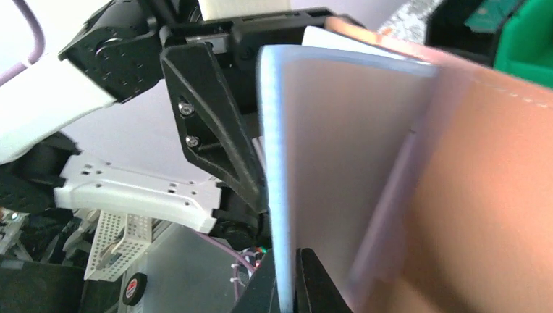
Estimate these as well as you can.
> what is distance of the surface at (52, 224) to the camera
Approximately 130.3 inches.
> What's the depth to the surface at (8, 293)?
Approximately 67.0 inches.
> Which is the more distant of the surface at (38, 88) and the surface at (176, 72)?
The surface at (38, 88).
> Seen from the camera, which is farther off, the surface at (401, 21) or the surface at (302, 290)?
The surface at (401, 21).
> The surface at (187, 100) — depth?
Approximately 5.7 inches.
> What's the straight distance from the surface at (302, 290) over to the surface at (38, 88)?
Approximately 11.9 inches.
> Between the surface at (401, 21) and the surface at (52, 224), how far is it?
Approximately 152.3 inches.
